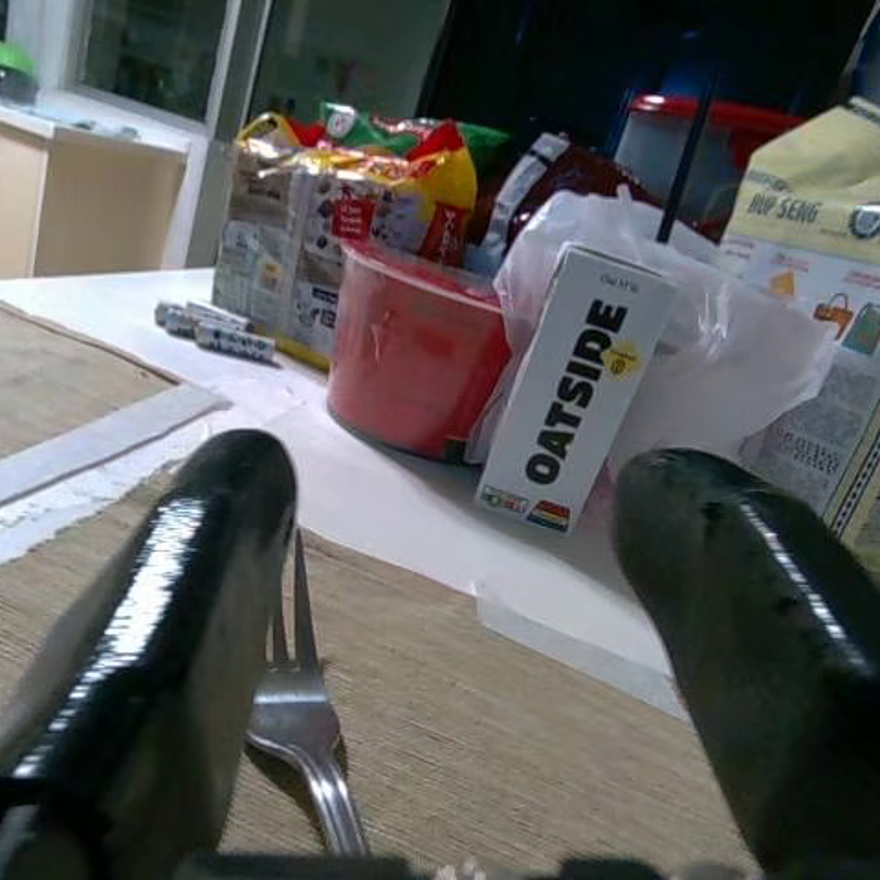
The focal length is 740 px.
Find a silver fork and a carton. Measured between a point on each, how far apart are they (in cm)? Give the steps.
Silver fork: at (294, 725), depth ≈ 16.6 cm
Carton: at (607, 307), depth ≈ 28.9 cm
Offset across the image ≈ 15.5 cm
Depth offset = 28.9 − 16.6 = 12.3 cm
Total distance = √(offset across the image² + depth offset²) = √(15.5² + 12.3²) = 19.8 cm
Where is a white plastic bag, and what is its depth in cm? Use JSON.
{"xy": [741, 356], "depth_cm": 28.4}
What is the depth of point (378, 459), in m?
0.347
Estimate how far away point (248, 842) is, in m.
0.137
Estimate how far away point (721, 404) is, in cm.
29.4
